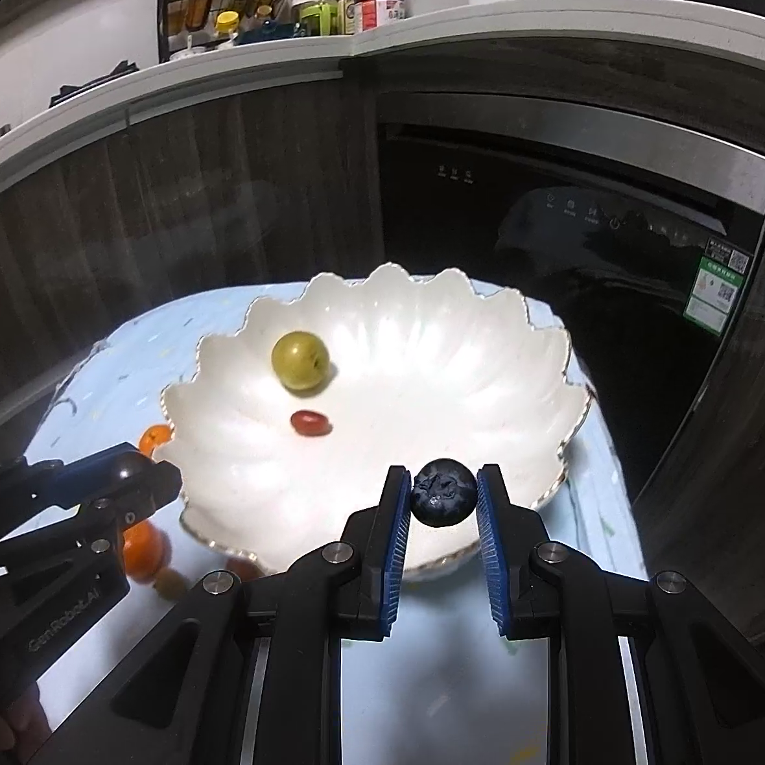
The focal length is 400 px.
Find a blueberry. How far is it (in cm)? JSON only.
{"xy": [445, 488], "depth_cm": 11.3}
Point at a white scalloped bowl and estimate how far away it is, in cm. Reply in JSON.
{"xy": [442, 371], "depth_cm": 33.1}
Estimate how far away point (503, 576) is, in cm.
7.1
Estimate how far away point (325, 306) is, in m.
0.351
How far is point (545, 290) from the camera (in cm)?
47.7
